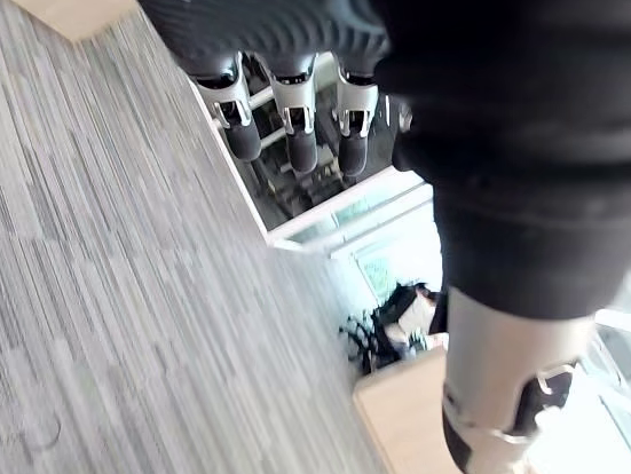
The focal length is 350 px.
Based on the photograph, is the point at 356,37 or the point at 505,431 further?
the point at 505,431

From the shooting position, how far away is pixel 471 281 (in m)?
0.086

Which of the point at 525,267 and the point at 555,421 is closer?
the point at 525,267

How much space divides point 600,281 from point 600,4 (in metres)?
0.052

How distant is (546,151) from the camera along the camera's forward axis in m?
0.057

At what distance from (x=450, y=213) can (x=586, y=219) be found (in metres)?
0.025

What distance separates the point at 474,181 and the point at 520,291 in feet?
0.107

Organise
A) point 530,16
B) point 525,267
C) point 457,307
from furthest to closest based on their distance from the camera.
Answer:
point 457,307, point 525,267, point 530,16

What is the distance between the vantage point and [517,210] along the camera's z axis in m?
0.063

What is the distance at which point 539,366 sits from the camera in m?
0.106

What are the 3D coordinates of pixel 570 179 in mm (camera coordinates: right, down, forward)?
(45, -10, 58)

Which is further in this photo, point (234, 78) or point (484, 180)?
point (234, 78)

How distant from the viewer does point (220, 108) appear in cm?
14.5

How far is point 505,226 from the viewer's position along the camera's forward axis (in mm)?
66

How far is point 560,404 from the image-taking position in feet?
0.376

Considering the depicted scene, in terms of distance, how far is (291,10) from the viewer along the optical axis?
0.218 ft

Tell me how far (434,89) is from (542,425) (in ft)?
0.418

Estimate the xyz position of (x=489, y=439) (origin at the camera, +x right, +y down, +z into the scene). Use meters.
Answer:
(0.069, 0.080, 0.134)

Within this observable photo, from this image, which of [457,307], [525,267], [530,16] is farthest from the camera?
[457,307]

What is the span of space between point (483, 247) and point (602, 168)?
0.082 ft

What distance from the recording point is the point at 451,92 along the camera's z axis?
0.059 meters

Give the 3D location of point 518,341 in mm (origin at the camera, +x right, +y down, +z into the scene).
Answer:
(61, 32, 101)
